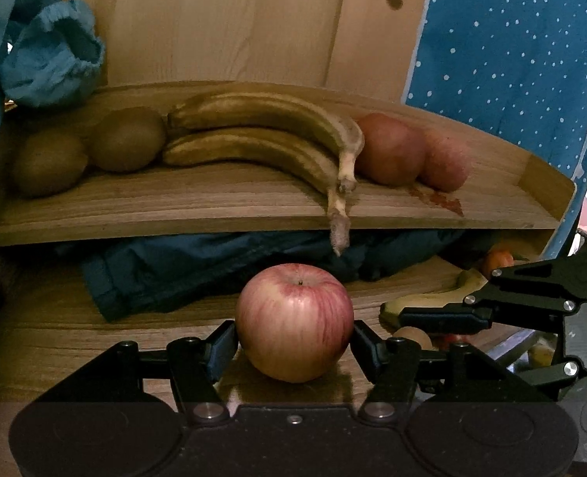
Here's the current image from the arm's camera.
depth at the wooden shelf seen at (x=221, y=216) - 17 cm
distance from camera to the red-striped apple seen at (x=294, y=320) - 12 cm
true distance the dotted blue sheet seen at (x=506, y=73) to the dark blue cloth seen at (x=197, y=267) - 44 cm
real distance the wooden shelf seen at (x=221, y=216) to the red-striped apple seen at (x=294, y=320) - 8 cm
